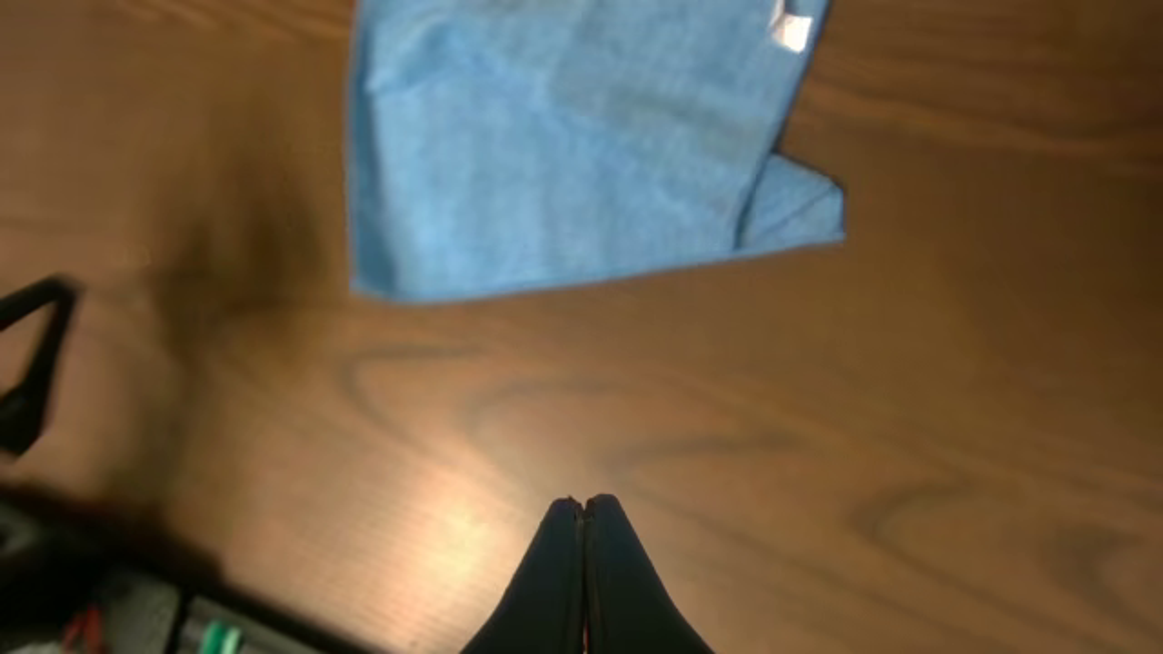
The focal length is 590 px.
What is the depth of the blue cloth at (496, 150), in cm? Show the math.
Physical size ≈ 27.7 cm
Edges: (347, 150), (767, 150)
Size in the image = 767 - 347 = 420 px
Depth = focal length × physical size / size in the image = 590 × 27.7 / 420 = 38.9 cm
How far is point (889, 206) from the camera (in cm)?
32.8
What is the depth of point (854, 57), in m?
0.340
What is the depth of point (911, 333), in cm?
31.8
